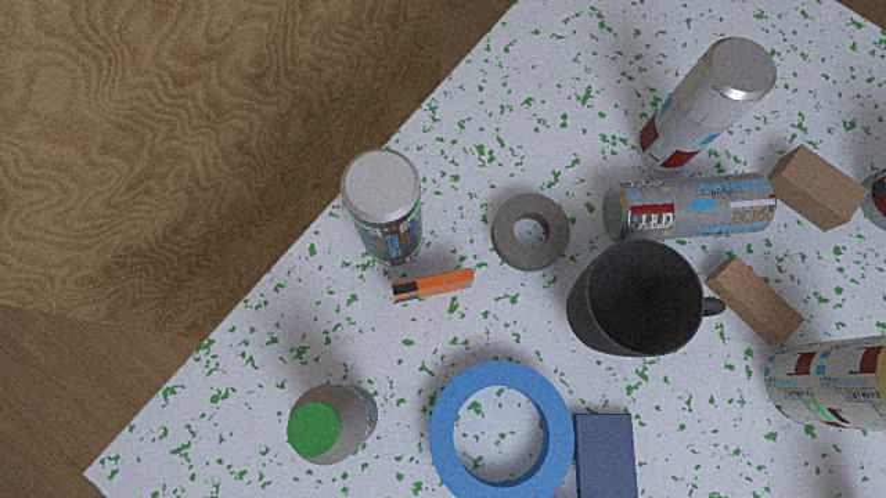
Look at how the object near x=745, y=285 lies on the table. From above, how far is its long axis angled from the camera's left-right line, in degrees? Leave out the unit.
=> 47
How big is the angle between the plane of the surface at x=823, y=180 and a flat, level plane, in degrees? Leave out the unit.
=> 0
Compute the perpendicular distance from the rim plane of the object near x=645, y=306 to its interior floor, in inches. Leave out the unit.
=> 3
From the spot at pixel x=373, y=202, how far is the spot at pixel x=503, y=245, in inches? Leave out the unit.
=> 6
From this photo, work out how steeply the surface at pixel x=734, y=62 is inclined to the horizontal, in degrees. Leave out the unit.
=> 0
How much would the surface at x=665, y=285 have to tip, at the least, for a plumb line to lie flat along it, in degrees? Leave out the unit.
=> 5
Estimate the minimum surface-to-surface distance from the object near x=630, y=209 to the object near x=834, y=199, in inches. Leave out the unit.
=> 1
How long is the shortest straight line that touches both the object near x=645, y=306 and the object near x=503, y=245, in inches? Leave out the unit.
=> 1
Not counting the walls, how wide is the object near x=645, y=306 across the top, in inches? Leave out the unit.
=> 3
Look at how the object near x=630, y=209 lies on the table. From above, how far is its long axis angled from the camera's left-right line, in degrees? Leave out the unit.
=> 5
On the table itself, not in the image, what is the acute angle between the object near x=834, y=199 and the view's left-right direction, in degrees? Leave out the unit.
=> 40
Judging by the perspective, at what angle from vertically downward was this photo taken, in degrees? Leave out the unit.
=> 15
